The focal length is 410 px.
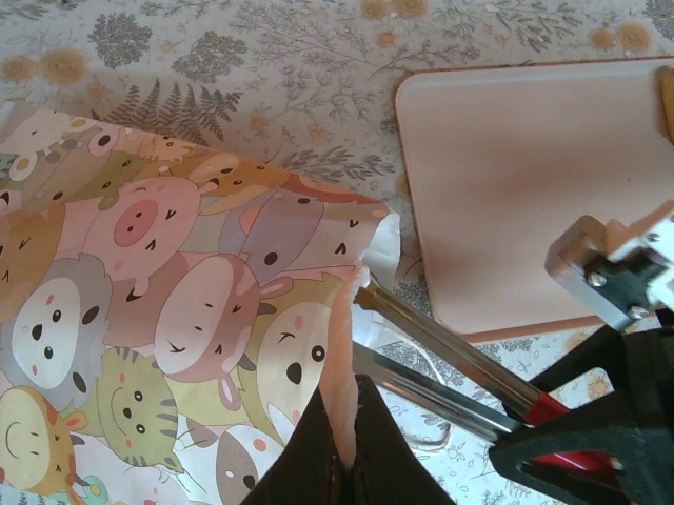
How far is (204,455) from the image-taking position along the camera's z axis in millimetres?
166

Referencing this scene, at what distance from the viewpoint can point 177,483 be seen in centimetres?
17.2

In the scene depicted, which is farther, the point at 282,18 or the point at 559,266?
the point at 282,18

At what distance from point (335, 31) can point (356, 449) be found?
0.449 metres

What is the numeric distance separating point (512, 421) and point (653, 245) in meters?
0.108

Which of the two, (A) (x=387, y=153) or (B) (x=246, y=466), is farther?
(A) (x=387, y=153)

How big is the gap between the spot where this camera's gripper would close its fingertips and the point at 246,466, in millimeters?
90

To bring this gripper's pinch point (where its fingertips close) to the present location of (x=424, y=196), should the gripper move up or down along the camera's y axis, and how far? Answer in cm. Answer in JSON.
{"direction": "up", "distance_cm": 8.6}

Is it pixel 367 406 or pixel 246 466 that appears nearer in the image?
pixel 367 406

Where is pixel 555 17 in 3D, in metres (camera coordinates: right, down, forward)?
(0.246, -0.264, 0.458)

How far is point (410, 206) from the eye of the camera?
1.287 feet

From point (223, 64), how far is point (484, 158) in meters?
0.276

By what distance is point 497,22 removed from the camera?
0.448 meters

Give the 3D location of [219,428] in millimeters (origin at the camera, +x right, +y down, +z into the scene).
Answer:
(-47, 71, 163)

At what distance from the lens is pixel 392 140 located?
0.405m

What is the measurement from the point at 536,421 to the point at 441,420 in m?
0.165

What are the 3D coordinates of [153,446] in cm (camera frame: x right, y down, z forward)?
(-7.8, 8.3, 17.3)

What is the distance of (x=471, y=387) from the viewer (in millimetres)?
361

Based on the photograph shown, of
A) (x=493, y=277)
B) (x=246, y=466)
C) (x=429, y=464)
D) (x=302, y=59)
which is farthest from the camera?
(x=302, y=59)

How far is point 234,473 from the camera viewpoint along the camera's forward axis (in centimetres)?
16.2

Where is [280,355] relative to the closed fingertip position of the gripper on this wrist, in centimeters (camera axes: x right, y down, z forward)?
(-2.3, 0.6, 6.1)

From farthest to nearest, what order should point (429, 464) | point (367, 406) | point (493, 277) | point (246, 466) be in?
point (493, 277) > point (429, 464) > point (246, 466) > point (367, 406)

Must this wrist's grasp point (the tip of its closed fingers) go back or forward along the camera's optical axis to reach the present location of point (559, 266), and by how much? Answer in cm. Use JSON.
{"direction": "forward", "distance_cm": 7.3}

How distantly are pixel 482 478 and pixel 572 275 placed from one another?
0.258 metres

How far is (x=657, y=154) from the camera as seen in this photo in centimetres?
42.9

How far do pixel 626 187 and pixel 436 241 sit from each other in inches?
8.38

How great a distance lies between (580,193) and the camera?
1.346ft
